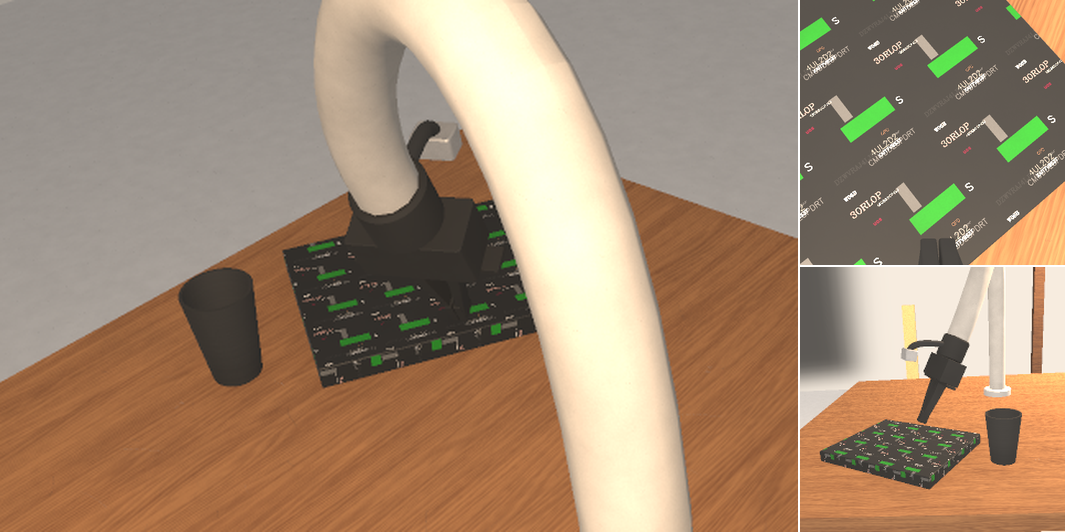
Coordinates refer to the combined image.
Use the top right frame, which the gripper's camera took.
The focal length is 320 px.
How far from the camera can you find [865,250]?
0.146 metres

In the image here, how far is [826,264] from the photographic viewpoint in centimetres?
14.3

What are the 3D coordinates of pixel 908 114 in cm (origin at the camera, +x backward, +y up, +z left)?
(-16.2, 0.9, 1.2)

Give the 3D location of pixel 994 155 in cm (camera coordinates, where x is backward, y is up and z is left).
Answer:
(-16.2, -1.2, -3.1)

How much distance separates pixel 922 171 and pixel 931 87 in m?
0.044

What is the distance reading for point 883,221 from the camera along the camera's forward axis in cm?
15.0

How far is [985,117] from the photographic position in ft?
0.544

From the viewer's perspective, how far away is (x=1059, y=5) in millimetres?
210

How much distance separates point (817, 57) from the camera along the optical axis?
163 millimetres

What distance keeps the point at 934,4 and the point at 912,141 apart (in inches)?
3.07

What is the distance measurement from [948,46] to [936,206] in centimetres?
8.4

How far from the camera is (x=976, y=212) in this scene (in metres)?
0.156

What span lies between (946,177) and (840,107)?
0.064 metres

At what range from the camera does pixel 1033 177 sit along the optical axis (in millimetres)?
162
